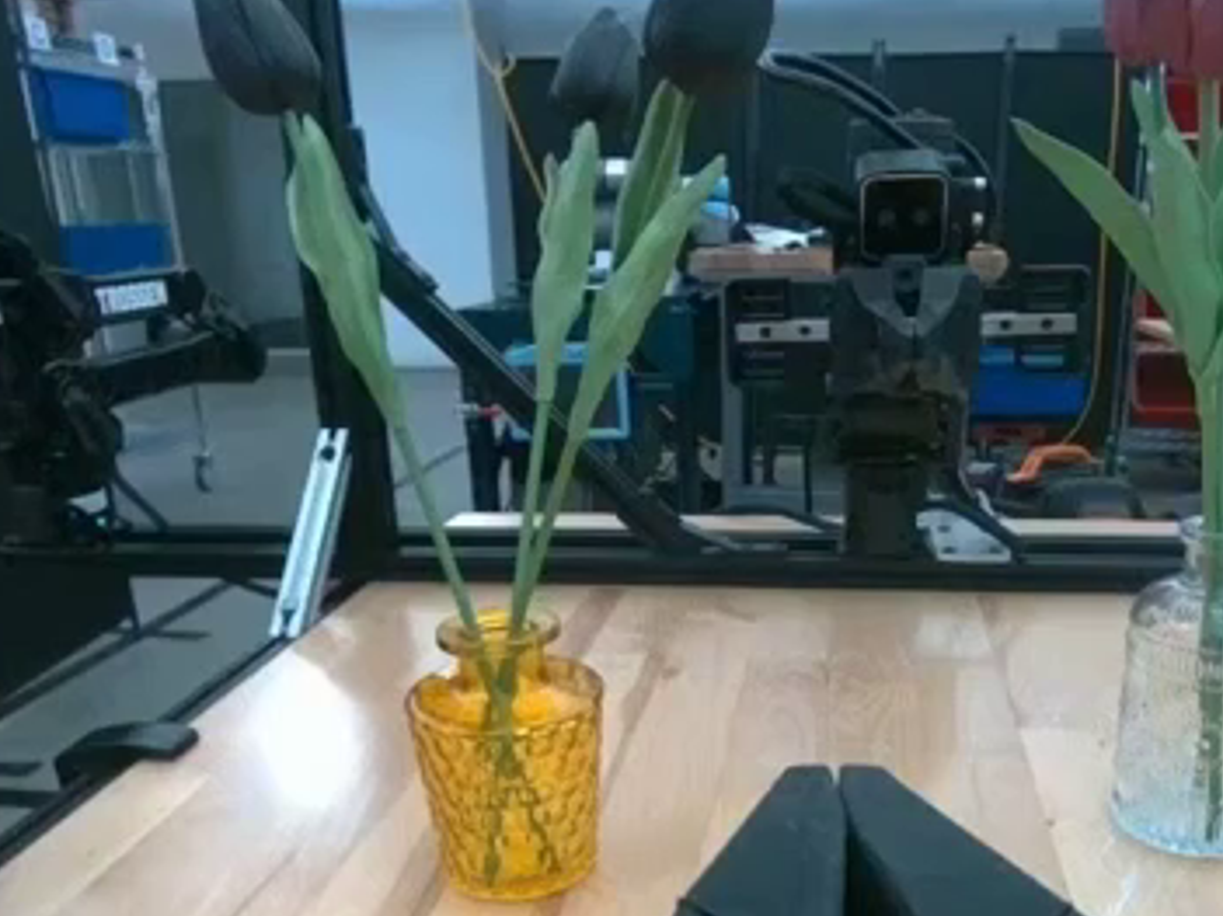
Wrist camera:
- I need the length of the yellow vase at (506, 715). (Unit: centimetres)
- Approx. 10.5 centimetres.
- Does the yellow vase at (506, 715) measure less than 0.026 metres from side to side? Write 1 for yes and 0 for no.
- 0
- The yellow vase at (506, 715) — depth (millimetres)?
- Approx. 402 millimetres.
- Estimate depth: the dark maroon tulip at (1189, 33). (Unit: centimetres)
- Approx. 36.5 centimetres.
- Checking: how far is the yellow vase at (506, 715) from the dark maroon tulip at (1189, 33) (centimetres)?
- Approx. 32.4 centimetres.
